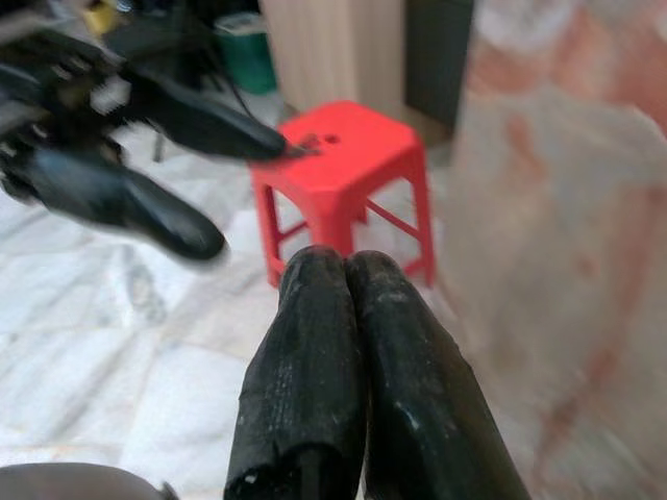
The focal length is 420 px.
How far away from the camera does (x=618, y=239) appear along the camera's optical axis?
0.705 ft

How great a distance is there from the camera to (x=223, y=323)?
1044mm

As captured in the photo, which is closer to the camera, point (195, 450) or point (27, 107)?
point (27, 107)

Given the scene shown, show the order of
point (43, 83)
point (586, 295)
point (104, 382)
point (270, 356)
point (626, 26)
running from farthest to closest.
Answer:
point (104, 382)
point (586, 295)
point (626, 26)
point (43, 83)
point (270, 356)

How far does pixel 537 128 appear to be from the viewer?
0.23m

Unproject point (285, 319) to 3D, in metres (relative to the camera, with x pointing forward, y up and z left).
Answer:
(0.066, -0.012, 0.007)

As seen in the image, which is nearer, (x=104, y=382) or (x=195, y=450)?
(x=195, y=450)

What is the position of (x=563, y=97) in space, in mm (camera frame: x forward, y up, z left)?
(207, 72, -115)

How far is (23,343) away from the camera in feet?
3.65

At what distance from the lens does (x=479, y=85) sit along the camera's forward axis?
9.89 inches

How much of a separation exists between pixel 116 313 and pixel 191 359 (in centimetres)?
30.1

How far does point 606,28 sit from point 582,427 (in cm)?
27.6

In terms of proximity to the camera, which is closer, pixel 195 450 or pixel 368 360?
pixel 368 360

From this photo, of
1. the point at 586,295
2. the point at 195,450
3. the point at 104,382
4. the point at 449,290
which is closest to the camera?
the point at 586,295

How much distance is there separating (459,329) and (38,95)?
1.234 ft

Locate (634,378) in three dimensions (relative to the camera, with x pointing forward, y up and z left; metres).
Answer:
(0.248, -0.081, -0.180)

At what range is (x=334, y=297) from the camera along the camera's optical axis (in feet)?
0.23

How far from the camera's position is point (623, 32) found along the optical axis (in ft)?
0.56

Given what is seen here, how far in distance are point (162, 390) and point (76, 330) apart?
35.5cm

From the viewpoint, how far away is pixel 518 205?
0.27 m

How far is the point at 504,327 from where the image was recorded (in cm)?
34.1

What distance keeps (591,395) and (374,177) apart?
520 millimetres

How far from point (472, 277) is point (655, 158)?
7.16 inches
